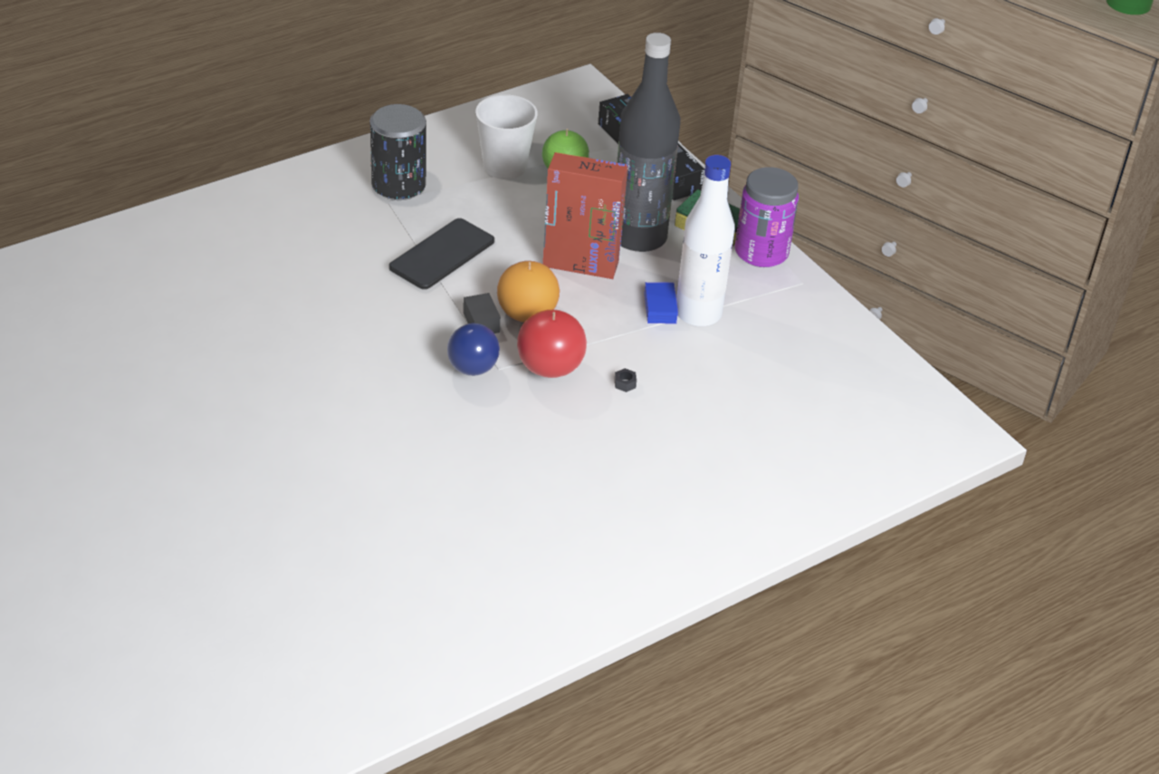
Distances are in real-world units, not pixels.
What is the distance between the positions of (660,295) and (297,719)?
30.22 inches

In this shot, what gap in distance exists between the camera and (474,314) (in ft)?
7.582

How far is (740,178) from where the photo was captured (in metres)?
3.748

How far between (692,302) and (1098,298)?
1.411 m

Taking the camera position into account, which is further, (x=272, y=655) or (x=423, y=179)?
(x=423, y=179)

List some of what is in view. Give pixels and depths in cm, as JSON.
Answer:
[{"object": "ball", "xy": [473, 349], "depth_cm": 222.5}, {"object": "phone", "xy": [441, 254], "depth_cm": 242.2}]

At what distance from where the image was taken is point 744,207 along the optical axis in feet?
7.892

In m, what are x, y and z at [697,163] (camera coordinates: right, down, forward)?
(0.161, -0.304, 2.548)

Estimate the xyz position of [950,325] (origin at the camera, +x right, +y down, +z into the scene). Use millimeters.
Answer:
(720, -119, 3628)

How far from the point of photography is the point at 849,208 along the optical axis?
3619 mm

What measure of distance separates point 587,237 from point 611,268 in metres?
0.056

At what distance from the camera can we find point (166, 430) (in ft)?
7.122

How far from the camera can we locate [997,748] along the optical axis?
3.044m

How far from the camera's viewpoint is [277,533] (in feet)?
6.766

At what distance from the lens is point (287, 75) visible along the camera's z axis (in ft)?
14.284

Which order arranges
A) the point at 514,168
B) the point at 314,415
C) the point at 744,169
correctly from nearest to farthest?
the point at 314,415 → the point at 514,168 → the point at 744,169

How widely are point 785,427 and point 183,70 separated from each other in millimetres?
2537
